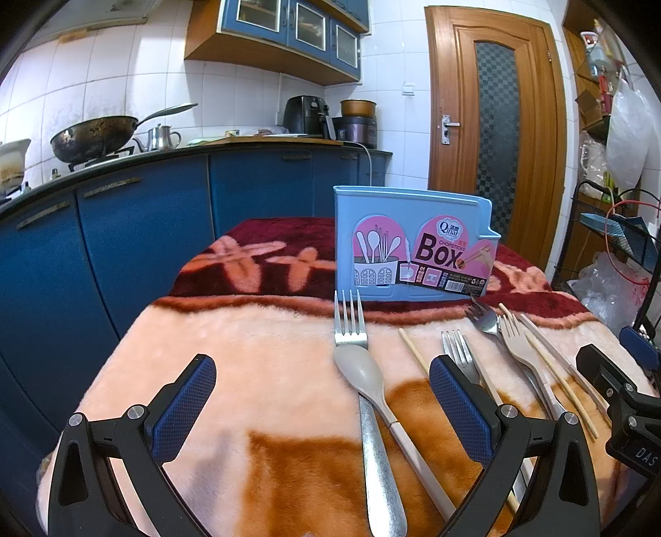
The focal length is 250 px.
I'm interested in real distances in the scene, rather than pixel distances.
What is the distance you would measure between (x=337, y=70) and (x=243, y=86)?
1.866ft

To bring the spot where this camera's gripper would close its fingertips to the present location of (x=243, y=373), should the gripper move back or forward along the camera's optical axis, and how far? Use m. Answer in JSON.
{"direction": "forward", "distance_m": 0.037}

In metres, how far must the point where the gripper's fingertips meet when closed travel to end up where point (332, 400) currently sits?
0.046

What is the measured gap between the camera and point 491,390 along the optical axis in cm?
14.1

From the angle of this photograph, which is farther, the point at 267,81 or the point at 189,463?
the point at 267,81

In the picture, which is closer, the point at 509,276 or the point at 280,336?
the point at 280,336

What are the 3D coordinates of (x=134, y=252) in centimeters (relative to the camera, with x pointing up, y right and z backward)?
(7.6, -47.6, -50.7)

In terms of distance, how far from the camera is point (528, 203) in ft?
3.480

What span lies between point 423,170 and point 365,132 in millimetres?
429

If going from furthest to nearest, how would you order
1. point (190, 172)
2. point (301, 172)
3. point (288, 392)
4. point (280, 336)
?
point (301, 172)
point (190, 172)
point (280, 336)
point (288, 392)

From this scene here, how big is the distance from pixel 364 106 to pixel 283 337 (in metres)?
1.535

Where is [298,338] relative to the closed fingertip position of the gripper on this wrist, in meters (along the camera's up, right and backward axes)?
(-0.010, -0.021, -0.072)

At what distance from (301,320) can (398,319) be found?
0.087 metres

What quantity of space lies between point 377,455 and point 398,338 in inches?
4.12

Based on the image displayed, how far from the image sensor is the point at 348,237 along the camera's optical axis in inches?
9.29

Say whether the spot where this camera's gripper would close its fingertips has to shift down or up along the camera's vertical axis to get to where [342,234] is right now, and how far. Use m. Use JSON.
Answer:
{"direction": "up", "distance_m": 0.080}

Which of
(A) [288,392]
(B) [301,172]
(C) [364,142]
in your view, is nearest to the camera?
(A) [288,392]

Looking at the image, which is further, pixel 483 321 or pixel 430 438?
pixel 483 321

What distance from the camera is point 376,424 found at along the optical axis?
0.133 metres

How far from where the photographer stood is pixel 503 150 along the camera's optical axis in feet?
3.353

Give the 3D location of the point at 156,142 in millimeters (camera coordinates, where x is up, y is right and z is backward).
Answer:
(564, -675, -744)

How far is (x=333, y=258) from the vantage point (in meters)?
0.348

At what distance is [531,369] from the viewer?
14.8cm

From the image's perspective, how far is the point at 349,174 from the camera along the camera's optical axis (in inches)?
47.15

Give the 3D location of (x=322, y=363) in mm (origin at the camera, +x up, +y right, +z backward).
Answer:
(-59, -2, -180)

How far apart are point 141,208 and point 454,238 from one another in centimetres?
64.9

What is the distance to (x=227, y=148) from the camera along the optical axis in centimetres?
61.7
